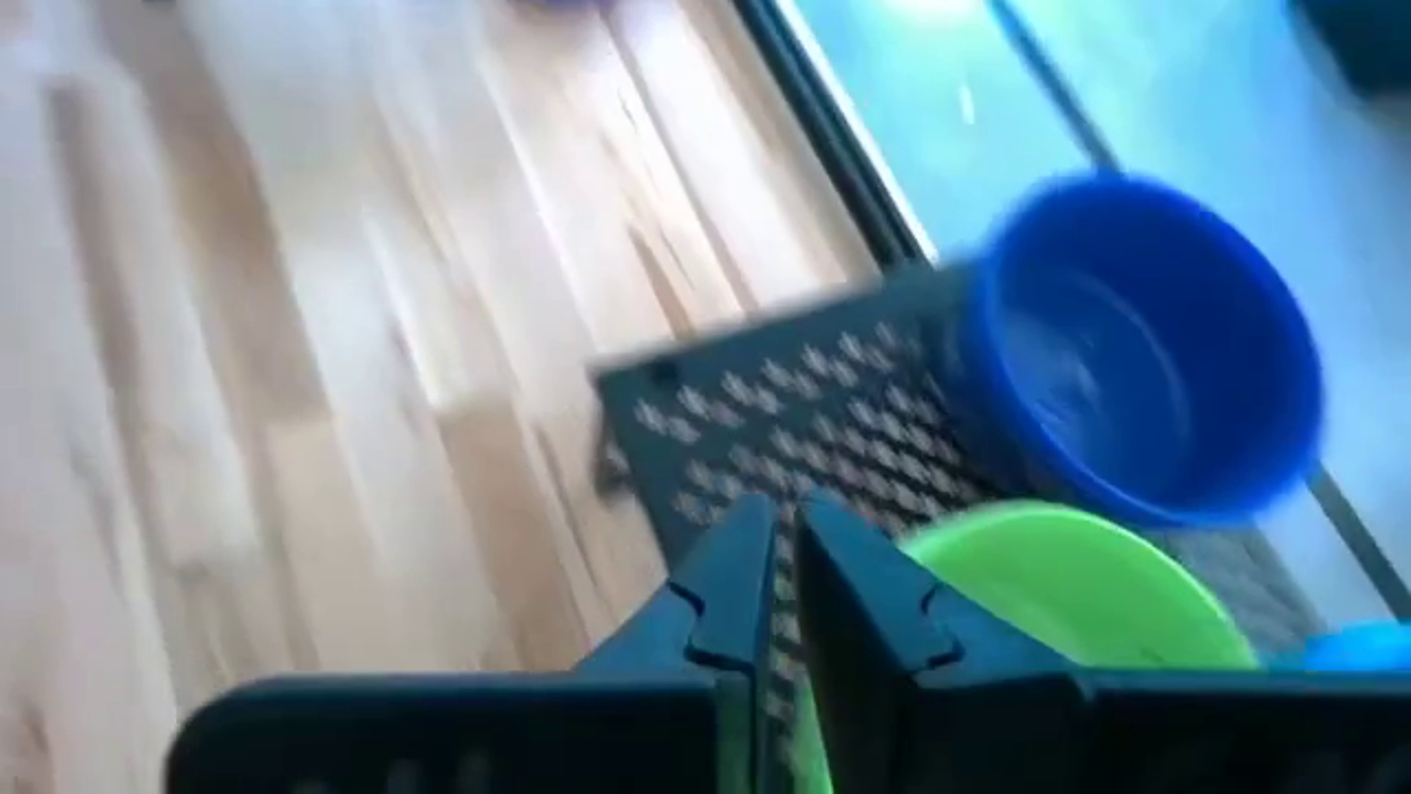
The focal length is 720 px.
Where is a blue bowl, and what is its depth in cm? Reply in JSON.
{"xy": [1125, 360], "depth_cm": 27.5}
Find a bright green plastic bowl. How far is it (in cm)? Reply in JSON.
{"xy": [1050, 565], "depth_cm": 20.2}
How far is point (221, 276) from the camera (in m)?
0.356
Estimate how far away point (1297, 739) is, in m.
0.035
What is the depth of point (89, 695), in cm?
28.5
